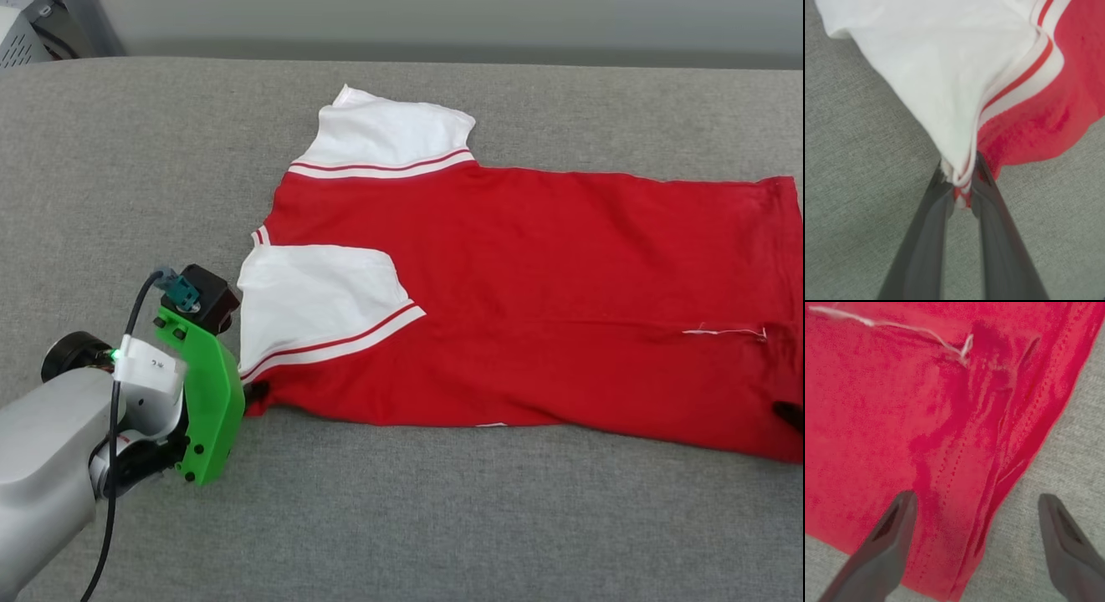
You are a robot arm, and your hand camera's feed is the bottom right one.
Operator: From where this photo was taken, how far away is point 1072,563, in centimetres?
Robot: about 7.6 cm
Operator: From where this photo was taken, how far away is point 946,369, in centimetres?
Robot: about 11.9 cm
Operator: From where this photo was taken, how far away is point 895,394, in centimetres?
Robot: about 12.3 cm
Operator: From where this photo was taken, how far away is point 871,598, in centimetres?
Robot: about 6.8 cm
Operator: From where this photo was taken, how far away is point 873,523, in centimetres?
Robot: about 12.8 cm
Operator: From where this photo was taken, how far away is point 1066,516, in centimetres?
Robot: about 9.1 cm
